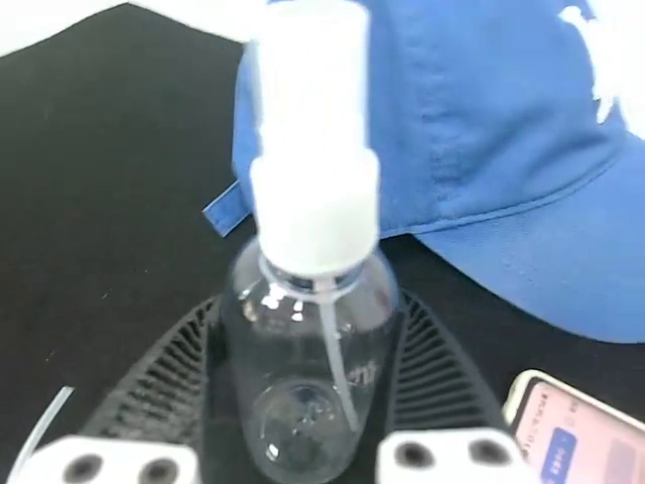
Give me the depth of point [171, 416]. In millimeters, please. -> 87
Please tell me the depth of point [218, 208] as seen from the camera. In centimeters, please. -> 22.7
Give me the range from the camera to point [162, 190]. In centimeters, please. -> 26.2
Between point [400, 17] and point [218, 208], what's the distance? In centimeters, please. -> 11.9
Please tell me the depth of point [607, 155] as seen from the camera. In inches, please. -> 7.7
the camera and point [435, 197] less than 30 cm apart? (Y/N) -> Y
